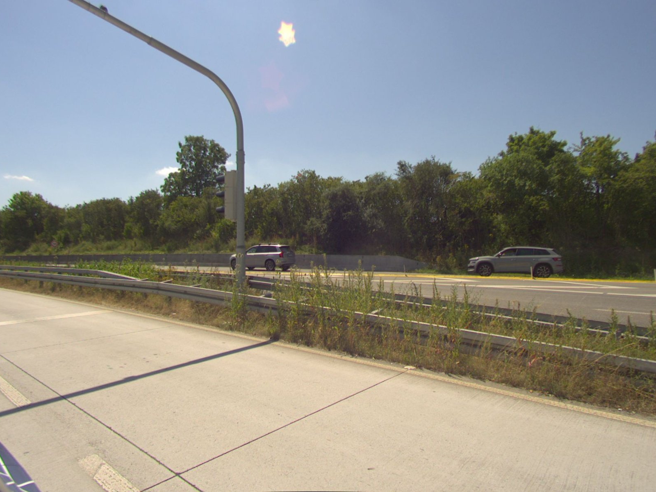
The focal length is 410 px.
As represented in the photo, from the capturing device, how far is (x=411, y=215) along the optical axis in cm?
2695

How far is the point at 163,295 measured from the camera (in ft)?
33.6

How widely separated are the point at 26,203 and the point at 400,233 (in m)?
58.2

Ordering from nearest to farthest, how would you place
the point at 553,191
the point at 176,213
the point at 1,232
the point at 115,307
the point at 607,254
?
the point at 115,307 < the point at 607,254 < the point at 553,191 < the point at 176,213 < the point at 1,232

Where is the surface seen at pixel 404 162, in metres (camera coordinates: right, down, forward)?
(5.45, -5.86, 29.48)

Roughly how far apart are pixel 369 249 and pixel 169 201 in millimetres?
24992

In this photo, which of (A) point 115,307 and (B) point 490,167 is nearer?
(A) point 115,307

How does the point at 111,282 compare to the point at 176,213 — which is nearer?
the point at 111,282

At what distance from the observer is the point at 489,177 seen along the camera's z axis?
92.2 ft

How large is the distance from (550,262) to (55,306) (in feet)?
70.8

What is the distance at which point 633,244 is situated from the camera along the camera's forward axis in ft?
90.3

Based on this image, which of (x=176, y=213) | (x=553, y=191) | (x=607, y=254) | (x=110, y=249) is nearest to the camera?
(x=607, y=254)

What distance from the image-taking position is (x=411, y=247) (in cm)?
3045

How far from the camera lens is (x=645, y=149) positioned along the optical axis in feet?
92.1

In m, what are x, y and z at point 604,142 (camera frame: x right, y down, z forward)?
(18.59, -6.80, 28.05)

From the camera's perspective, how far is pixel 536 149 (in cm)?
2868

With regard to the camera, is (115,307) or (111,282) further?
(111,282)

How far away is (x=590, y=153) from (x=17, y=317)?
32557 mm

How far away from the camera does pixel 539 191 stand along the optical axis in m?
26.9

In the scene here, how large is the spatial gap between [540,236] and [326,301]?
2653 cm

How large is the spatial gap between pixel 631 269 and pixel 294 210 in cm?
2372

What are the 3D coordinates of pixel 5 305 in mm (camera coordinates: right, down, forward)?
(-9646, 1719, 11983)

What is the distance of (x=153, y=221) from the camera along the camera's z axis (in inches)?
1828
